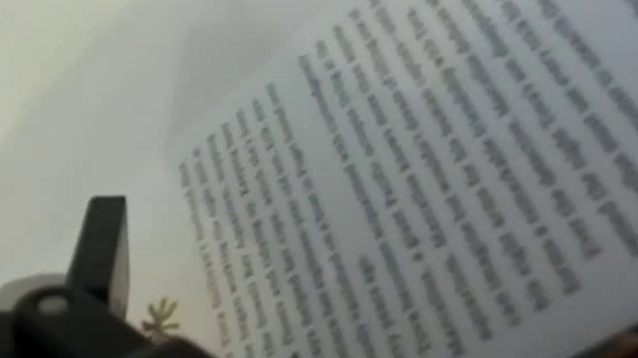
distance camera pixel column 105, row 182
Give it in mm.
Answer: 230
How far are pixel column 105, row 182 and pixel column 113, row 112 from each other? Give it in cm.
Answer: 2.3
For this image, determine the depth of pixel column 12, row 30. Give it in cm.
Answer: 25.5
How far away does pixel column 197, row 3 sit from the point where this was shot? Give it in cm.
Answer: 22.9
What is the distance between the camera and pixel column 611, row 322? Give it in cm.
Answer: 12.9
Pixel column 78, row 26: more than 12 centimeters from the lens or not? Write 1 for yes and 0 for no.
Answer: 1
